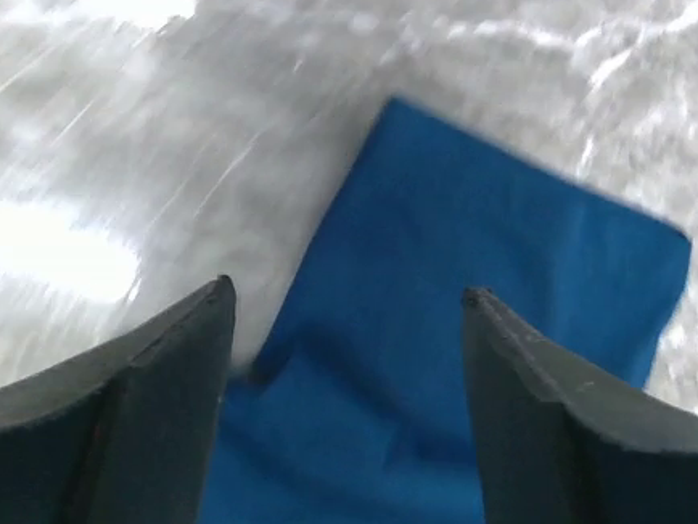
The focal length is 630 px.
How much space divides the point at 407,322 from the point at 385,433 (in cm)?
4.9

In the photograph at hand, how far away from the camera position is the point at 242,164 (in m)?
0.225

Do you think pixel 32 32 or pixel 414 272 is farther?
pixel 414 272

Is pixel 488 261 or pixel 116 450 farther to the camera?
pixel 488 261

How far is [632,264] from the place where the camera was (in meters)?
0.267

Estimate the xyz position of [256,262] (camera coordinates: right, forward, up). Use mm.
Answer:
(-34, 237, 0)

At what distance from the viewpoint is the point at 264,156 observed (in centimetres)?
22.5

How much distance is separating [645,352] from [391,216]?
14.1 cm

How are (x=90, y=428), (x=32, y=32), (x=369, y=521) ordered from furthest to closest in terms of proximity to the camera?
(x=369, y=521)
(x=32, y=32)
(x=90, y=428)

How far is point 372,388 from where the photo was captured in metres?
0.261

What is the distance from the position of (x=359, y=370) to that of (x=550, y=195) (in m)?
0.105

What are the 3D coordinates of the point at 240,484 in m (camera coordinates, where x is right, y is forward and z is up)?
(-0.043, 0.258, -0.089)

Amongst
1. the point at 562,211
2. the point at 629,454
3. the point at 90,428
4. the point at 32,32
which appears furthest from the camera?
the point at 562,211

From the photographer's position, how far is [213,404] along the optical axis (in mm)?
128

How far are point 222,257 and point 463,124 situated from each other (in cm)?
10.3

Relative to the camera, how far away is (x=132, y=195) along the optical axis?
22.1 cm

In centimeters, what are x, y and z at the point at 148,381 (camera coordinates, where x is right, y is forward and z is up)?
(-2.9, 9.3, -1.7)

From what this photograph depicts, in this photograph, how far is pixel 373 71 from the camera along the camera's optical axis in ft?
0.732

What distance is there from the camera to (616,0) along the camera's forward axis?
0.232m

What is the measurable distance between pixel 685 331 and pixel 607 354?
0.146 feet

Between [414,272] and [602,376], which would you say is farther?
[414,272]

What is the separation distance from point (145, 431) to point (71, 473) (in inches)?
0.83

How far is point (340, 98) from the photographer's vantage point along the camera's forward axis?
22.4cm
